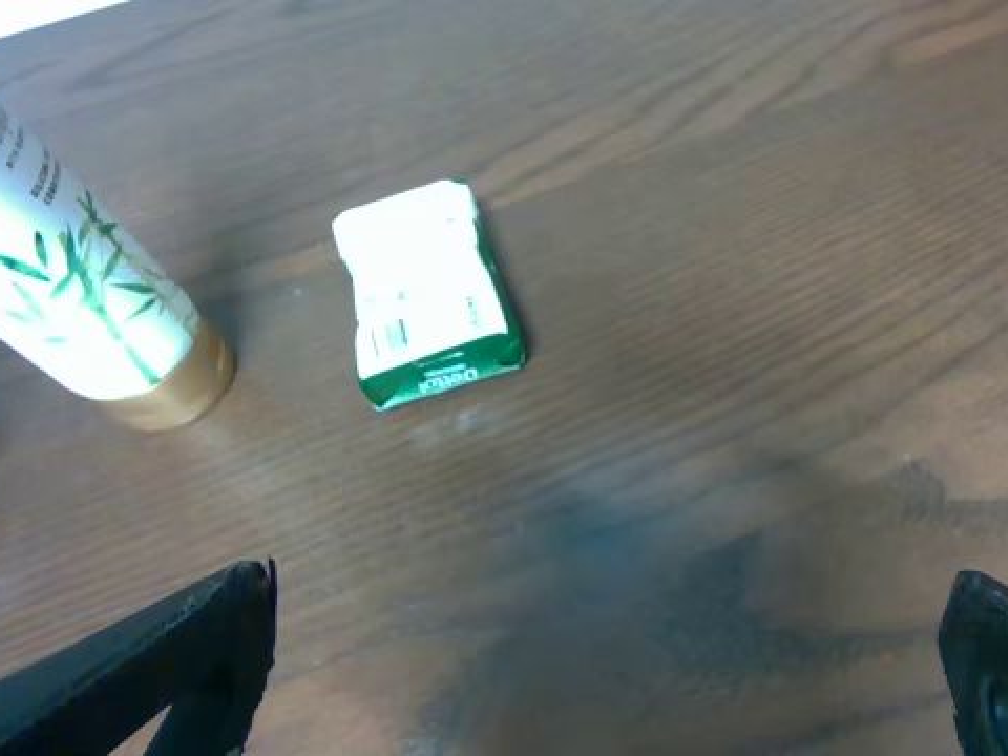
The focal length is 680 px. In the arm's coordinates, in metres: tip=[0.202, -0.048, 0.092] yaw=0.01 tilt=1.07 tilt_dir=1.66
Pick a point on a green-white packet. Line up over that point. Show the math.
Green-white packet: pixel (435, 337)
Going straight down, the gripper lands at: (663, 742)
Error right in the image ≈ -0.071 m
Error up in the image ≈ 0.120 m
Image right, in the arm's axes = (cos(yaw), sin(yaw)) = (cos(0.01), sin(0.01)) = (1.000, 0.010)
Image up, in the arm's axes = (-sin(yaw), cos(yaw)) = (-0.010, 1.000)
Move = error right * image right + error up * image up = -0.071 * (1.000, 0.010) + 0.120 * (-0.010, 1.000) = (-0.072, 0.119) m
Goal = tip + move = (0.202, -0.048) + (-0.072, 0.119) = (0.130, 0.071) m
Distance to move = sqrt((-0.072)^2 + 0.119^2) = 0.139 m
Already lined up (within 0.02 m)? 0.139 >= 0.02, so no
